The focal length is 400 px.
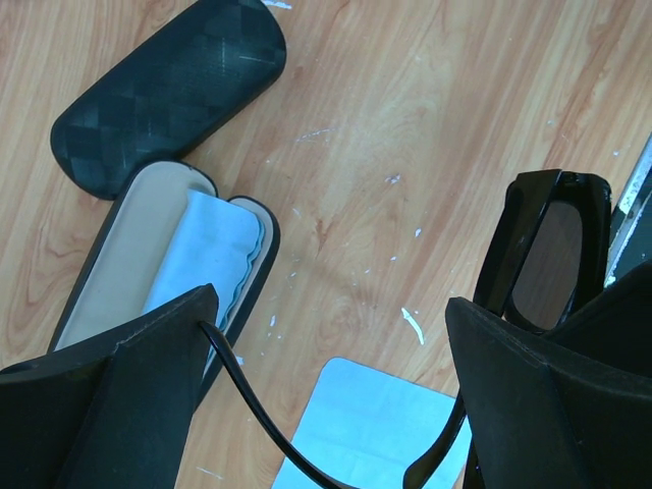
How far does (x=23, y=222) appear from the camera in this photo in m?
0.27

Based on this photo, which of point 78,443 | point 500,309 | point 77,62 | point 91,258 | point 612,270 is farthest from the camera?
point 612,270

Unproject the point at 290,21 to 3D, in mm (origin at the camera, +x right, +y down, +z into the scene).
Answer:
(-28, -153, 267)

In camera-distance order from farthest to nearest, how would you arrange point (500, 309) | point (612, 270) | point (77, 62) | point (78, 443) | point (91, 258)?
point (612, 270) > point (77, 62) > point (91, 258) > point (500, 309) > point (78, 443)

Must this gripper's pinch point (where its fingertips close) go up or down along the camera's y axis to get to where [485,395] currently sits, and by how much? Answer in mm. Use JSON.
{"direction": "down", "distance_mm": 22}

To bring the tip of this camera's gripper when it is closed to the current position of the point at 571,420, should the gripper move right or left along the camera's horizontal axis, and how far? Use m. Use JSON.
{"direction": "right", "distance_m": 0.043}

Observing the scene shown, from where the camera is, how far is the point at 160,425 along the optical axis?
0.10m

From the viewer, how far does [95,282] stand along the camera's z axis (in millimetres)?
240

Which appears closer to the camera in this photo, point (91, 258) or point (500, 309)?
point (500, 309)

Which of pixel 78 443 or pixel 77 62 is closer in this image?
pixel 78 443

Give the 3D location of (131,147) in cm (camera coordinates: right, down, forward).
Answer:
(-11.9, -6.0, 23.5)

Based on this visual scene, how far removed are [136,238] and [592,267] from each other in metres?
0.24

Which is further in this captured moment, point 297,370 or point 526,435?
point 297,370

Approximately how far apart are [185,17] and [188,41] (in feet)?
0.05

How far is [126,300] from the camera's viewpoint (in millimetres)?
266

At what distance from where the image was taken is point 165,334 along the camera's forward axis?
0.341 ft

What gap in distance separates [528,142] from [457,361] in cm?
22.4

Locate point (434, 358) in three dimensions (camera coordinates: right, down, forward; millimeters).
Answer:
(80, 86, 311)

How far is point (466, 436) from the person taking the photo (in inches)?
12.77

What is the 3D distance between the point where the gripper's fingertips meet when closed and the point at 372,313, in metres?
0.16

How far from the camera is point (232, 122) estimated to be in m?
0.27

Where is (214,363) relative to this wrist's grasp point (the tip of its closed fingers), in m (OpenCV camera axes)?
(-0.073, 0.053, 0.098)

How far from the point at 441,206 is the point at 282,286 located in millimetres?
131

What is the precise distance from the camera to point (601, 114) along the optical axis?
0.971 feet

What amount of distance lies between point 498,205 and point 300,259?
0.15 metres

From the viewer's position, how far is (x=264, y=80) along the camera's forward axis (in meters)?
0.25

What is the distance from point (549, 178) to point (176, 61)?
0.21m
